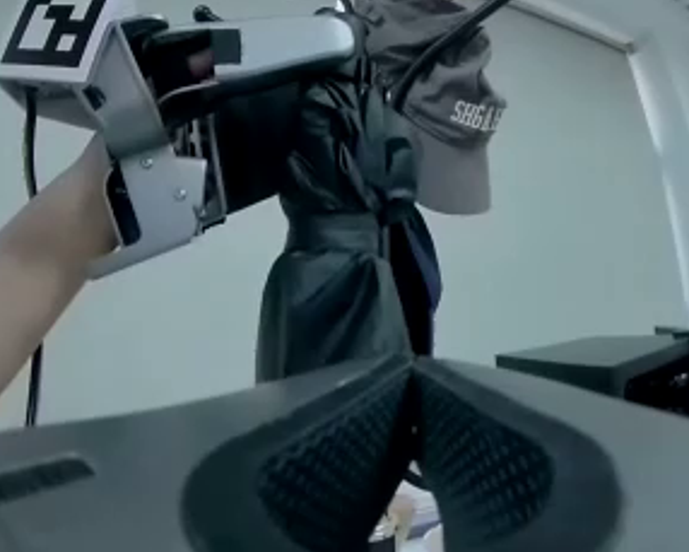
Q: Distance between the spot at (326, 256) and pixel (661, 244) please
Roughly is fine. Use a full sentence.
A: The distance from the spot at (326, 256) to pixel (661, 244) is 1871mm.
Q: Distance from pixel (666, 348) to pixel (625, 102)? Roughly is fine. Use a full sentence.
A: Measured in 3D, the distance from pixel (625, 102) to pixel (666, 348) is 1499mm.
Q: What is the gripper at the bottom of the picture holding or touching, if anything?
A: It doesn't appear to be holding anything, as its two textured fingers meet at their tips with nothing clearly between them.
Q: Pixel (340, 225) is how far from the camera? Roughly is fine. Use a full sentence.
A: The distance between the lens and pixel (340, 225) is 184mm.
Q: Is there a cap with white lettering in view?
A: Yes, a grey cap with white letters is hanging near the top.
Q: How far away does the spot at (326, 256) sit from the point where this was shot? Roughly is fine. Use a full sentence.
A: The camera is separated from the spot at (326, 256) by 180mm.
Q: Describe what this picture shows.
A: Beyond a dark gripper with textured fingers, a grey cap and some dark, shiny fabric hang in front of a pale wall, while an arm reaches in from the left beside a metal device with a black-and-white square marker.
